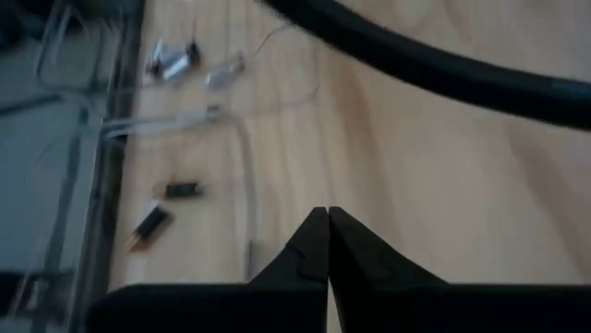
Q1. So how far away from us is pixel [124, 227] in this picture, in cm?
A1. 29.9 centimetres

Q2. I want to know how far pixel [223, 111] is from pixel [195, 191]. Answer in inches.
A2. 3.7 inches

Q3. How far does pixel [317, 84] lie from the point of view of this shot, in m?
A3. 0.317 metres

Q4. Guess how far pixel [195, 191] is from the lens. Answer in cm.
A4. 29.6 centimetres

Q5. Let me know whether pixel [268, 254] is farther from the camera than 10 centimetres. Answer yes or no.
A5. yes

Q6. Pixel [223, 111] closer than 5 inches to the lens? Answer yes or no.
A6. no

